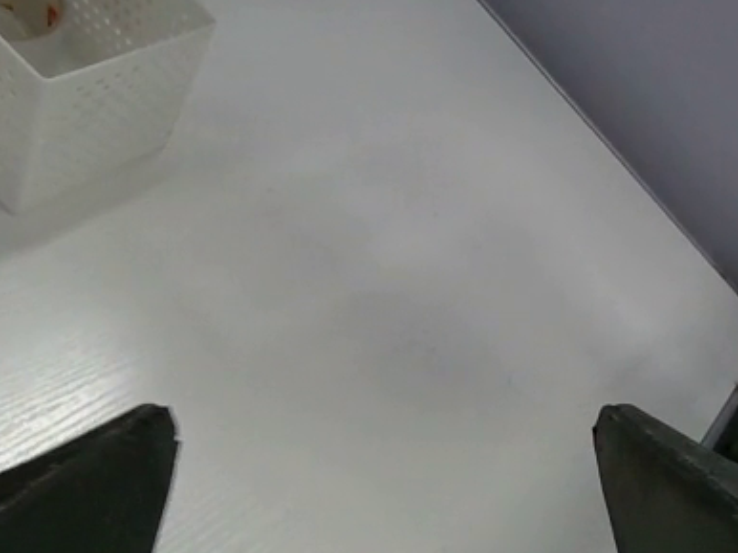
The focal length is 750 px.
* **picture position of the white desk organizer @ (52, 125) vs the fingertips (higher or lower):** higher
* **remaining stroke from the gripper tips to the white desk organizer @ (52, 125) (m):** 0.223
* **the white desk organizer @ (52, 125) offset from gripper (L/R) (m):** left 0.167
